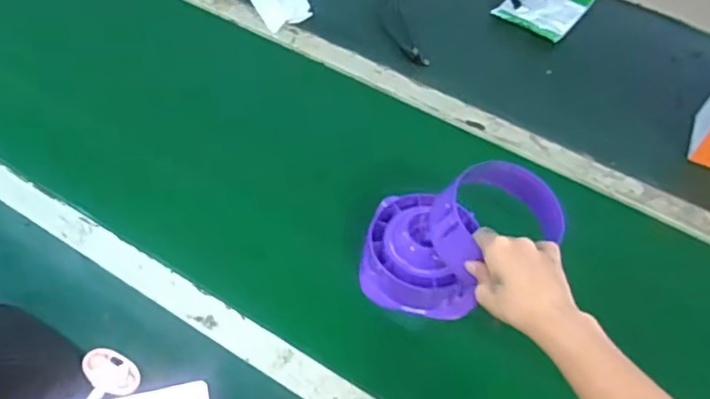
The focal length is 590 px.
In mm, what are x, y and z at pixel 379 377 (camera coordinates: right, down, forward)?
(34, 251, 830)

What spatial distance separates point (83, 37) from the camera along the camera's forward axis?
838 mm

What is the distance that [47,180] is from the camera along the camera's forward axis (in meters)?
0.792

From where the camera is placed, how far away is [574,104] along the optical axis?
3.037 feet

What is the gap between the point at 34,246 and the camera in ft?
2.220

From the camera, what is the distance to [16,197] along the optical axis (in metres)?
0.715

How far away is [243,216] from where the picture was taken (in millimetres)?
880

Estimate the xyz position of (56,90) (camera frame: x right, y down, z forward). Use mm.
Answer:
(-399, -145, 801)

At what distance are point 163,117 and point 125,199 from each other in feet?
0.420

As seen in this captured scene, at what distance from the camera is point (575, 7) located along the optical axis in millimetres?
1034

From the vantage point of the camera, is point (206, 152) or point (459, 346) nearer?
point (459, 346)

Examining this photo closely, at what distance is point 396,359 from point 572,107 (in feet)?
1.558

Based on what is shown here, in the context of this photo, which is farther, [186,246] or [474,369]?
[186,246]

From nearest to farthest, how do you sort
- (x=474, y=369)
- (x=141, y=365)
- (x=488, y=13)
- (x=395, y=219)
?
(x=141, y=365), (x=395, y=219), (x=474, y=369), (x=488, y=13)

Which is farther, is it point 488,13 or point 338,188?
point 488,13

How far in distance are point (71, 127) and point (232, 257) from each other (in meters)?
0.280

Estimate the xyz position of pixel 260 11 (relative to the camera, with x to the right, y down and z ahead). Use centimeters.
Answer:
(-15.4, -30.5, 97.6)

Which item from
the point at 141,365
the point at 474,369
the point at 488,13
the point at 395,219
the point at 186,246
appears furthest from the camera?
the point at 488,13

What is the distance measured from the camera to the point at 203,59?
0.883 metres

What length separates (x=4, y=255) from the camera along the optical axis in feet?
2.208

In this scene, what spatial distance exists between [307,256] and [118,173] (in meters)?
0.291

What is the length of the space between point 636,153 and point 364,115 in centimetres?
40.9

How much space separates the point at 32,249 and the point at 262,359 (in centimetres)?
30.0
